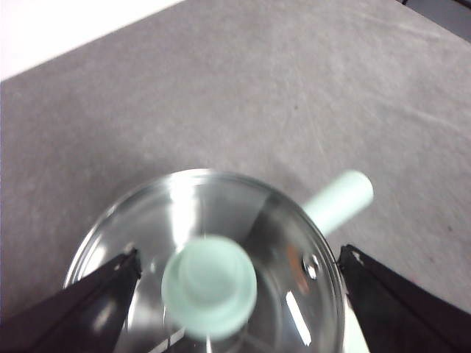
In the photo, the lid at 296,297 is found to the right of the gripper.
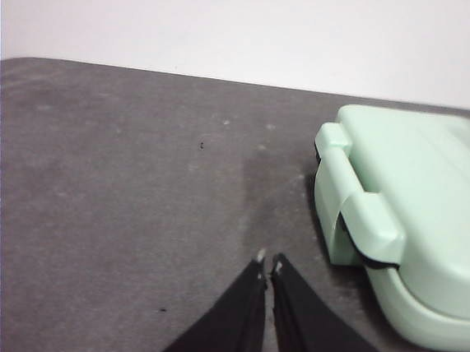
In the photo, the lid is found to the right of the gripper.
